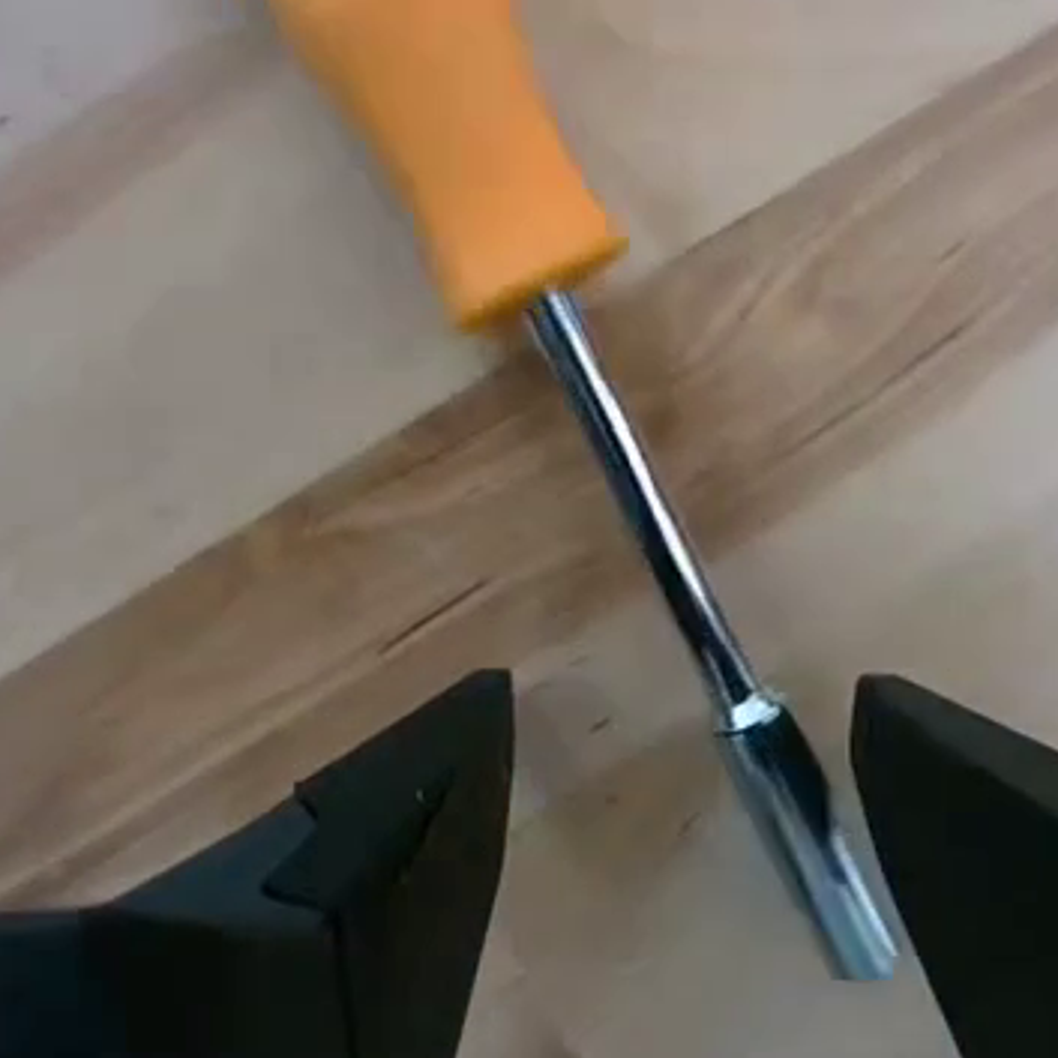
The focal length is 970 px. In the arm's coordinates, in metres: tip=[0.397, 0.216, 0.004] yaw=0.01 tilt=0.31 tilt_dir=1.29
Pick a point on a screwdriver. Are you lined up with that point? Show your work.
Screwdriver: at (421, 61)
Going straight down, the gripper lands at: (698, 707)
Error right in the image ≈ -0.029 m
Error up in the image ≈ 0.066 m
Image right, in the arm's axes = (cos(yaw), sin(yaw)) = (cos(0.01), sin(0.01)) = (1.000, 0.010)
Image up, in the arm's axes = (-sin(yaw), cos(yaw)) = (-0.010, 1.000)
Move = error right × image right + error up × image up = -0.029 × (1.000, 0.010) + 0.066 × (-0.010, 1.000) = (-0.030, 0.066) m
New position = tip + move = (0.397, 0.216) + (-0.030, 0.066) = (0.367, 0.282) m
Distance to move = √((-0.030)² + 0.066²) = 0.072 m
Lined up (within 0.02 m)? 0.072 ≥ 0.02, so no
